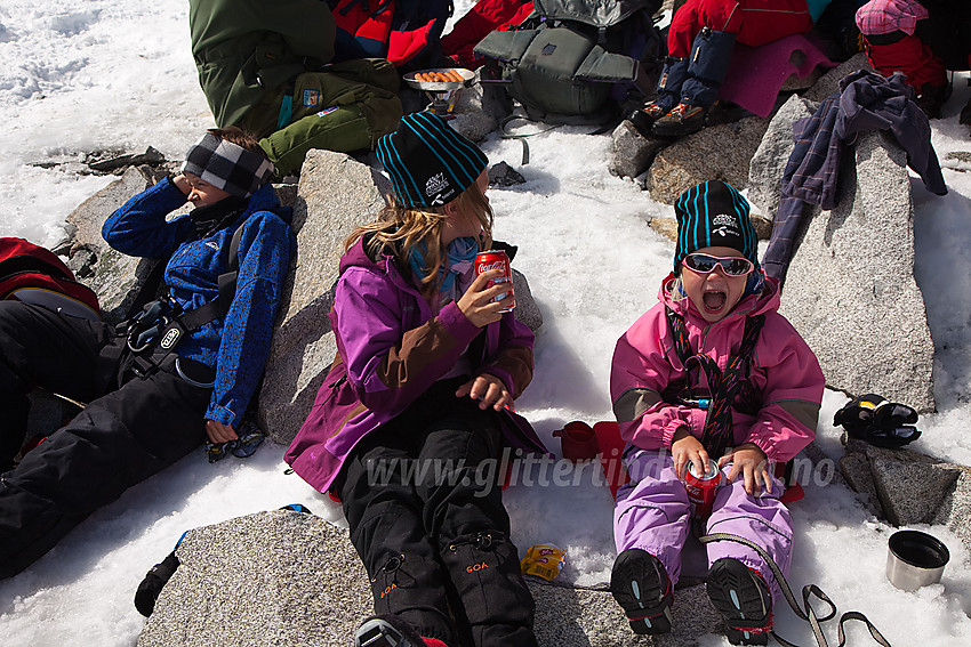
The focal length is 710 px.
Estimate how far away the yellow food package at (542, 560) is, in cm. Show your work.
Opposite edges: (520, 562), (564, 562)
Real size ≈ 15.2 cm
Size in the image = 564 - 520 = 44 px
Depth = focal length × real size / size in the image = 710 × 15.2 / 44 = 245.3 cm
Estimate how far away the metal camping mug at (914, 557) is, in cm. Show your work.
Opposite edges: (886, 559), (949, 559)
Real size ≈ 19.7 cm
Size in the image = 949 - 886 = 63 px
Depth = focal length × real size / size in the image = 710 × 19.7 / 63 = 222.0 cm
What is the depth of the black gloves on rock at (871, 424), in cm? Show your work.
Opposite edges: (839, 409), (920, 436)
Real size ≈ 32.0 cm
Size in the image = √((920 - 839)² + (436 - 409)²) = 85 px
Depth = focal length × real size / size in the image = 710 × 32.0 / 85 = 267.3 cm
